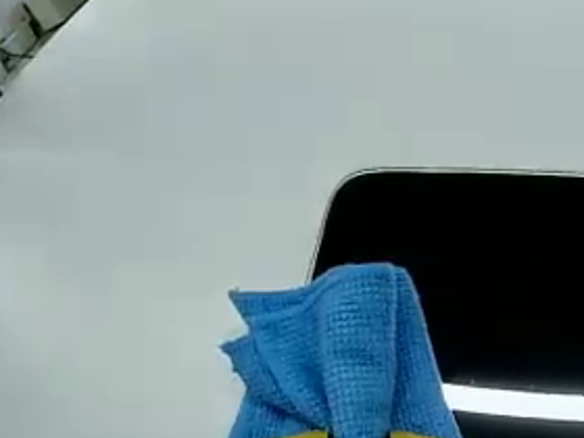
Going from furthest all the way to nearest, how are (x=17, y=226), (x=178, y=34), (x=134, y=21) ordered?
1. (x=134, y=21)
2. (x=178, y=34)
3. (x=17, y=226)

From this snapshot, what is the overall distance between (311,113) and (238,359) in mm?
146

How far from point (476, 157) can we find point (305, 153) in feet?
0.271

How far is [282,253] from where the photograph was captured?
18.5 cm

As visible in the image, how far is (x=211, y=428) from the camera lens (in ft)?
0.493

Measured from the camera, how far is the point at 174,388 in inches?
6.53

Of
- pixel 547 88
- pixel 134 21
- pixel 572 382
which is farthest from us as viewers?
pixel 134 21

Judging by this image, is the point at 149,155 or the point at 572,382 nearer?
the point at 572,382

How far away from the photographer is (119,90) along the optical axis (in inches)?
13.65

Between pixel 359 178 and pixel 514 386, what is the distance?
10.8 cm

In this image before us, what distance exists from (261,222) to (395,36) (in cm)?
14.8

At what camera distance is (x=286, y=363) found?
0.116 m

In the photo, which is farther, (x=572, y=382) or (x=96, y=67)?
(x=96, y=67)

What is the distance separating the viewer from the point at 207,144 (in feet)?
0.818

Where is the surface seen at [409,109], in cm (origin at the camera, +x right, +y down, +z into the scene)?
(5.8, -5.5, 20.9)

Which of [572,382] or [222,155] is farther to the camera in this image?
[222,155]

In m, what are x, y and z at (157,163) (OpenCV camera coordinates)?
(-0.082, -0.034, 0.258)

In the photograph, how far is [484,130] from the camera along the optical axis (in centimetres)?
18.5

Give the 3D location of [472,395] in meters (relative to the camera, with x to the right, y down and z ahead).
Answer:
(0.056, 0.056, 0.122)

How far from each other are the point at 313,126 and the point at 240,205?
57 mm

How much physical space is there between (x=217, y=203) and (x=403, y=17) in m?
0.172

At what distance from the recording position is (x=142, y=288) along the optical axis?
0.204 m

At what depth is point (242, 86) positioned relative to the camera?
0.273 metres
